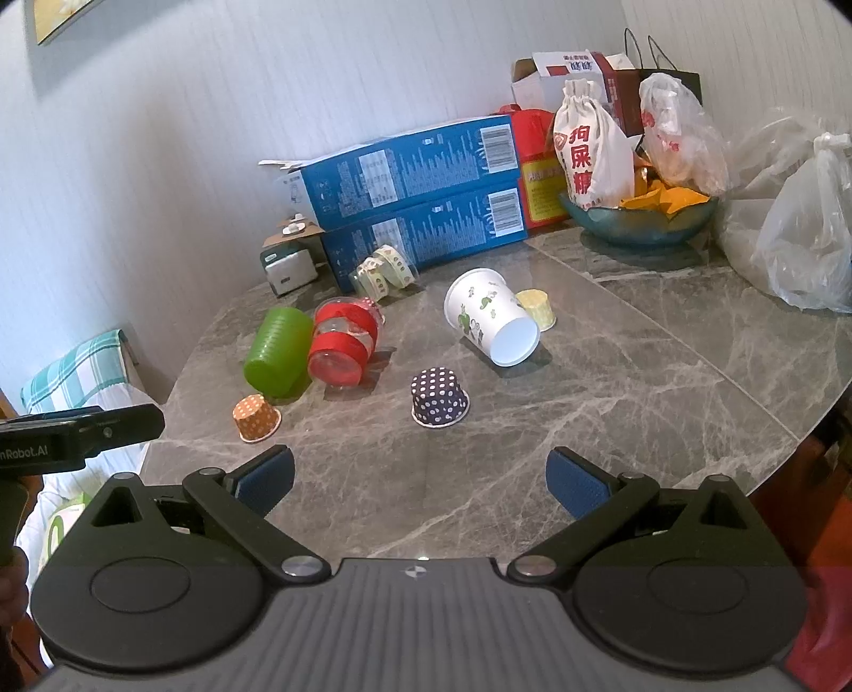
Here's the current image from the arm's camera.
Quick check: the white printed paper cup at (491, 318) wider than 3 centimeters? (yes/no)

Yes.

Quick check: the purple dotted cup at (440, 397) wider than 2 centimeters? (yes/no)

Yes.

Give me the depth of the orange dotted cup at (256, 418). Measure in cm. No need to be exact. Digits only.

35

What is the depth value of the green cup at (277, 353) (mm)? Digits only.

390

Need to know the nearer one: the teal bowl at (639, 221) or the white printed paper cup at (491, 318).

white printed paper cup

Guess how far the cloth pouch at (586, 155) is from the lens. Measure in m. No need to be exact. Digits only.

0.43

